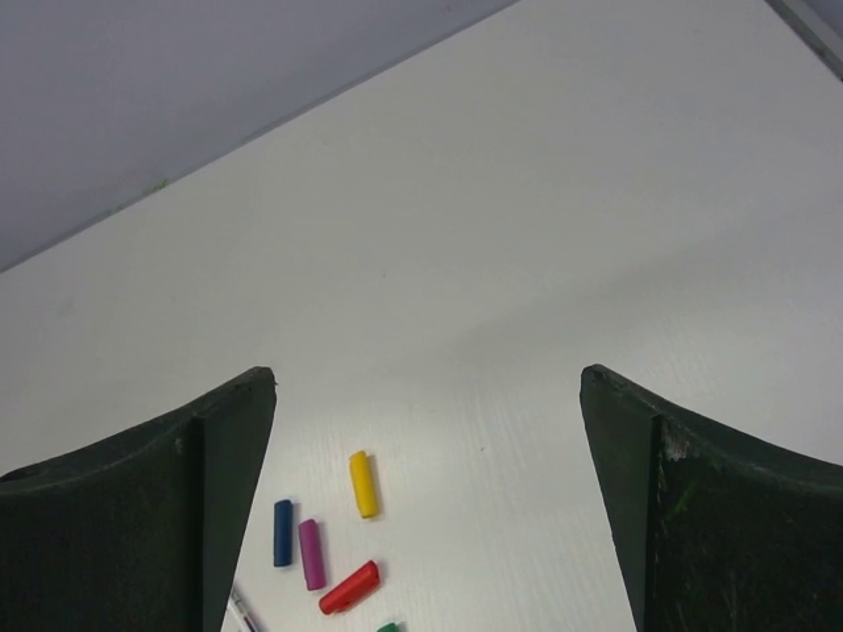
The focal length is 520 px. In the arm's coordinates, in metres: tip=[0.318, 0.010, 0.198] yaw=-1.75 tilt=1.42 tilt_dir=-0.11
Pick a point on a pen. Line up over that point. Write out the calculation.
Pen: pixel (239, 608)
Where the gripper would land: (559, 492)
Offset right in the image ~ -0.215 m
Offset up in the image ~ -0.058 m
Image right, in the arm's axes = (cos(yaw), sin(yaw)) = (cos(-1.75), sin(-1.75)) = (-0.178, -0.984)
Image up, in the arm's axes = (-sin(yaw), cos(yaw)) = (0.984, -0.178)
Move = offset right * image right + offset up * image up = -0.215 * (-0.178, -0.984) + (-0.058) * (0.984, -0.178) = (-0.019, 0.222) m
Target = tip + move = (0.318, 0.010) + (-0.019, 0.222) = (0.299, 0.232) m
Distance to move = sqrt((-0.019)**2 + 0.222**2) = 0.223 m
Already lined up (within 0.02 m)? 0.223 >= 0.02, so no
